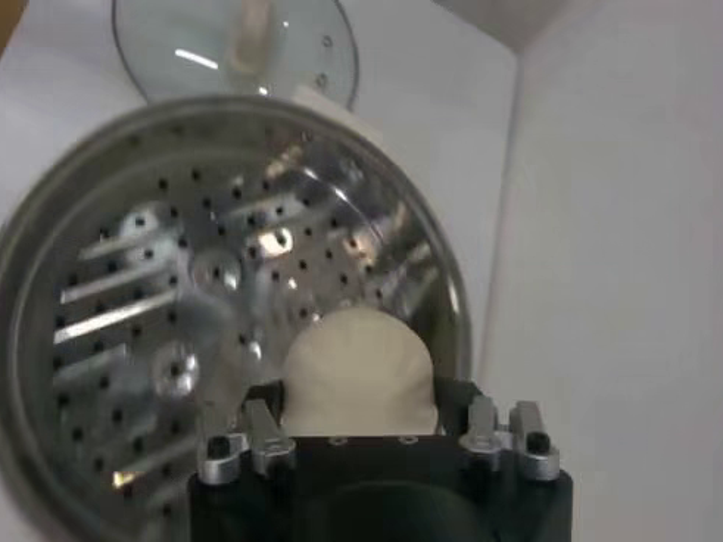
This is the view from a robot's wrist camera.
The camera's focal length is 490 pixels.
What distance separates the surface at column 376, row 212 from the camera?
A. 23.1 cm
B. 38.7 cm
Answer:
B.
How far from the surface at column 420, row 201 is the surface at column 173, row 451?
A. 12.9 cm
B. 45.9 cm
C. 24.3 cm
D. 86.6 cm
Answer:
C.
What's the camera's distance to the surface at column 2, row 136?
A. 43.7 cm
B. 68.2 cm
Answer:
A.
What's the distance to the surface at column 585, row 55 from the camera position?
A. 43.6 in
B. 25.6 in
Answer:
B.
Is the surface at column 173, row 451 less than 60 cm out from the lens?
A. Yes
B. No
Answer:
A.
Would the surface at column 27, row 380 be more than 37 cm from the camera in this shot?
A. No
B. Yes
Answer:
A.
